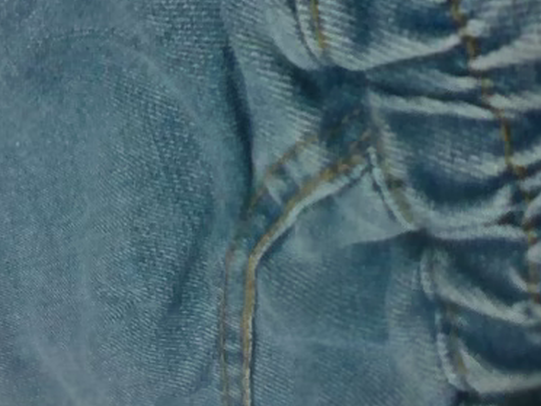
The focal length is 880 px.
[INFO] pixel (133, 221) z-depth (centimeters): 20.7
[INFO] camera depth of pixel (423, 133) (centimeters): 13.1
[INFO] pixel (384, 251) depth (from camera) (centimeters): 14.9
